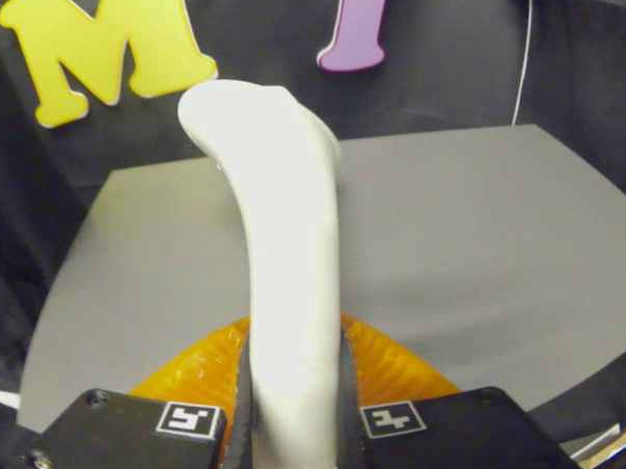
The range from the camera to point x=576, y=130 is 0.49 m.
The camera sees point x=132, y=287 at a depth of 0.21 m.
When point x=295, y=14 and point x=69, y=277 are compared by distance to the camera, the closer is point x=69, y=277.
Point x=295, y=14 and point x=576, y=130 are 0.62 m apart.
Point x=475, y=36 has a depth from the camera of 0.50 m.
